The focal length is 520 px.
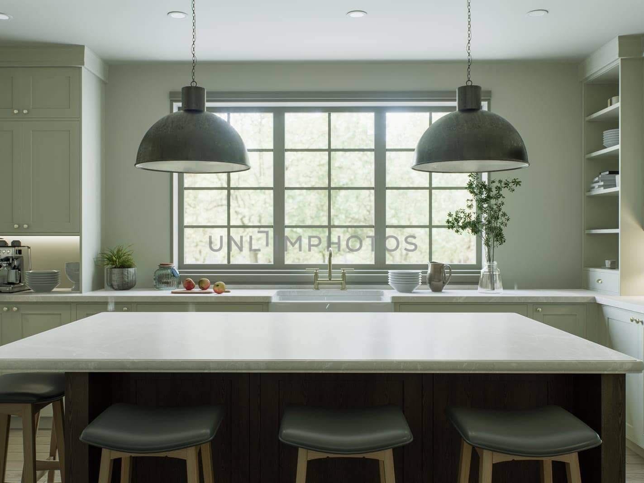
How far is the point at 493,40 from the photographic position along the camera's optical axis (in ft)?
12.6

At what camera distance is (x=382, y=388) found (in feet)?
7.05

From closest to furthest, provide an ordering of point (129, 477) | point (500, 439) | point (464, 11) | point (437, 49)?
point (500, 439)
point (129, 477)
point (464, 11)
point (437, 49)

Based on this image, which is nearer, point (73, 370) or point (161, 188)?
point (73, 370)

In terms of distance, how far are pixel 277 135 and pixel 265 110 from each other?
244mm

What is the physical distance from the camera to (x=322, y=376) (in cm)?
215

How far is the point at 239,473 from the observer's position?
2157 mm

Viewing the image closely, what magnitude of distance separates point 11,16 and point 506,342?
3.56 metres

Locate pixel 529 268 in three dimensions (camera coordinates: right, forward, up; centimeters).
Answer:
(172, 435, -22)

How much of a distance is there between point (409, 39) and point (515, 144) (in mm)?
2165

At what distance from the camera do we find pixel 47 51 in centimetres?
385

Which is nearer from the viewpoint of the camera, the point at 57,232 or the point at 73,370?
the point at 73,370

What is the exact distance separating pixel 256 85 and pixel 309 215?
46.2 inches

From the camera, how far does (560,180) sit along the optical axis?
171 inches

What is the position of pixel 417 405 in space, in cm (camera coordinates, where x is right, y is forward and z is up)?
(39, 215, -68)

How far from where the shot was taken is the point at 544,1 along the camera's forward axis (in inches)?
126

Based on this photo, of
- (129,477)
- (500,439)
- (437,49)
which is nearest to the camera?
(500,439)

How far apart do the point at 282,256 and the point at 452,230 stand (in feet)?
4.82

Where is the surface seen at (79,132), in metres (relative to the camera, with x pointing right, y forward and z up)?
(-1.83, 3.88, 0.82)

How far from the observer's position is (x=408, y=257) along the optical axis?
4536 millimetres

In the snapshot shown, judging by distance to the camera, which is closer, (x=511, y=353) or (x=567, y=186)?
(x=511, y=353)

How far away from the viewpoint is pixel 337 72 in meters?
4.33

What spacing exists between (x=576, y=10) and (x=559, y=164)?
136 centimetres
